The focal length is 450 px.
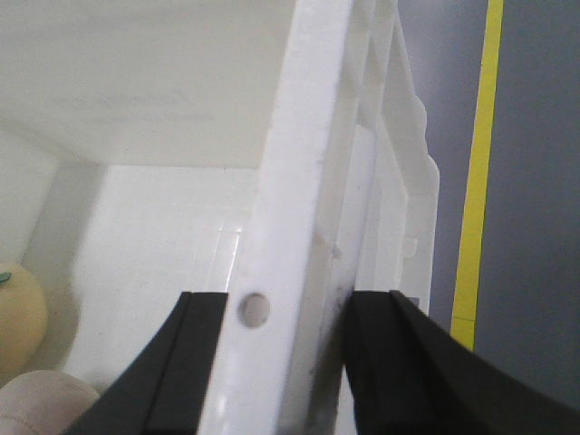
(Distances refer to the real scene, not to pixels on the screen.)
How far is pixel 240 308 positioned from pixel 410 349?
36 mm

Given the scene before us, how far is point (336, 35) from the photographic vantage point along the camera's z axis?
10.6 centimetres

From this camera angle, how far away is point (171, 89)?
27.5 cm

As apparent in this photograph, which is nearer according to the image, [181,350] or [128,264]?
[181,350]

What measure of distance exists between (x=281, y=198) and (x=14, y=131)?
427 millimetres

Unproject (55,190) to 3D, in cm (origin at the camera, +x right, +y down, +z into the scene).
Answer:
(-22.8, -1.2, 44.1)

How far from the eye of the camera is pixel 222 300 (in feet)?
0.315

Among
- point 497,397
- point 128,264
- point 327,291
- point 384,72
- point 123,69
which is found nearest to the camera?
point 497,397

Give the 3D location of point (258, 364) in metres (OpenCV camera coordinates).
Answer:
(-0.005, 0.026, 0.073)

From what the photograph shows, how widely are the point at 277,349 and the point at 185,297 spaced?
34 millimetres

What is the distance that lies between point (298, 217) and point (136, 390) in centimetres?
4.0

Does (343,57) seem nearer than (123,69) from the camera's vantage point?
Yes

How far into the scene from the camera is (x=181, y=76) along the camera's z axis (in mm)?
262

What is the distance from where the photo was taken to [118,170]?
403mm

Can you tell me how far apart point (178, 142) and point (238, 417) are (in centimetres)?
28.7

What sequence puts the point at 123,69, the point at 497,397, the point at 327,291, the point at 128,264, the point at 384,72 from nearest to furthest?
1. the point at 497,397
2. the point at 327,291
3. the point at 384,72
4. the point at 123,69
5. the point at 128,264

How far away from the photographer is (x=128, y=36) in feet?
0.810

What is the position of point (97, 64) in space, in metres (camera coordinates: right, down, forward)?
(-0.111, -0.080, 0.262)

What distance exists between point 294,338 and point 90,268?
0.345 metres

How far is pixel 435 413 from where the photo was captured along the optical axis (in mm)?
73

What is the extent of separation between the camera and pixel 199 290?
365 millimetres

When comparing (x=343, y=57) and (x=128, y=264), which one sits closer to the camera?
(x=343, y=57)

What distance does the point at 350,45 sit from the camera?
4.92 inches
